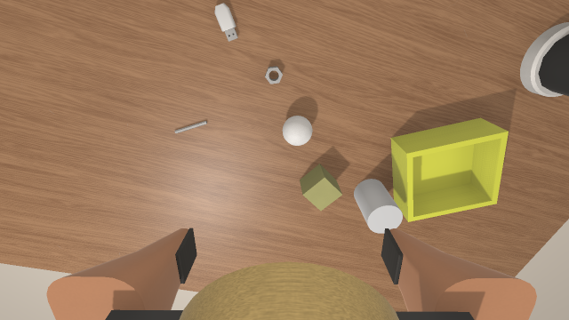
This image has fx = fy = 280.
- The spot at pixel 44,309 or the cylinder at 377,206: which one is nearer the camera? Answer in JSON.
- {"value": "cylinder at 377,206"}
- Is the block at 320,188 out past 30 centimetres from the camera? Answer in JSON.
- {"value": true}
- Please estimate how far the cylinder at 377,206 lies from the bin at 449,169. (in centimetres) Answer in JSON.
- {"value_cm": 14.9}
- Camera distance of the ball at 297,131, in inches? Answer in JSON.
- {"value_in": 14.1}
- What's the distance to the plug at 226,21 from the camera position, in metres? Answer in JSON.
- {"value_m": 0.323}
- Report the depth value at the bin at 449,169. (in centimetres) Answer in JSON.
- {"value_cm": 43.9}
